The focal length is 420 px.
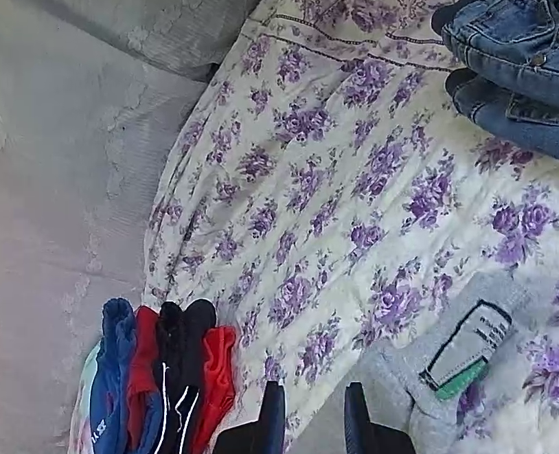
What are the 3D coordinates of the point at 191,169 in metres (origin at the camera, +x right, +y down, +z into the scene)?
(-0.151, -0.102, 0.721)

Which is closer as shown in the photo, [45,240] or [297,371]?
[297,371]

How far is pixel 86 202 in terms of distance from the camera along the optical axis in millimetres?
776

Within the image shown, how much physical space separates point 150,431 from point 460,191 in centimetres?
42.2

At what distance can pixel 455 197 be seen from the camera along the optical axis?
11.00 inches

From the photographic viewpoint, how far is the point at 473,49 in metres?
0.249

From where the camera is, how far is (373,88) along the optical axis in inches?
19.17

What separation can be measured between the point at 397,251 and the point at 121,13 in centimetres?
60.7

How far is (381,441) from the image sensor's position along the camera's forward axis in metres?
0.083

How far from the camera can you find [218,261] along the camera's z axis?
0.678 m

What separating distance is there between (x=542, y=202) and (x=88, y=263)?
0.868m

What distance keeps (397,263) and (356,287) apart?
0.049 m

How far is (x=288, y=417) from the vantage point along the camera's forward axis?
336 mm

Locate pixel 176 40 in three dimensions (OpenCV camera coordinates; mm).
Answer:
(-176, -319, 655)

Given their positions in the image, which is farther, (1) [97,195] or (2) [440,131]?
(1) [97,195]

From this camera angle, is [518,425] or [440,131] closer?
[518,425]

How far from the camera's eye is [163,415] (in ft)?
1.449
